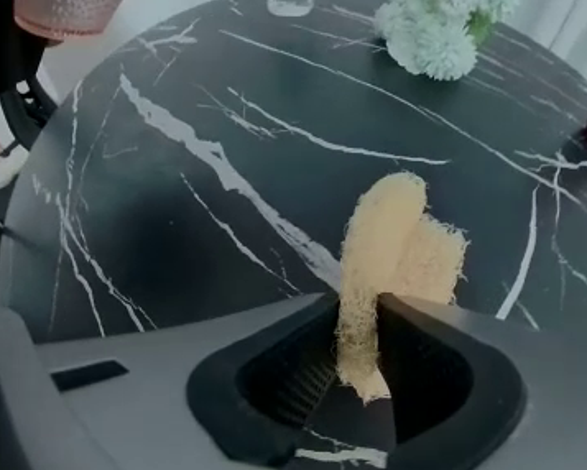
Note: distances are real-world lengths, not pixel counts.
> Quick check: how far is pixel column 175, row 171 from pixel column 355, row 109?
14.8 cm
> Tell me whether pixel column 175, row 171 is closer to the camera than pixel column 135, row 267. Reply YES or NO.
NO
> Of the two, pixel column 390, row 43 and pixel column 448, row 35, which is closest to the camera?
pixel column 448, row 35
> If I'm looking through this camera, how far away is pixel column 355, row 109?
18.1 cm
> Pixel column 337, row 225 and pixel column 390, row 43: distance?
20.9 cm
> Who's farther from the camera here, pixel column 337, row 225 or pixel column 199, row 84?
pixel column 199, row 84
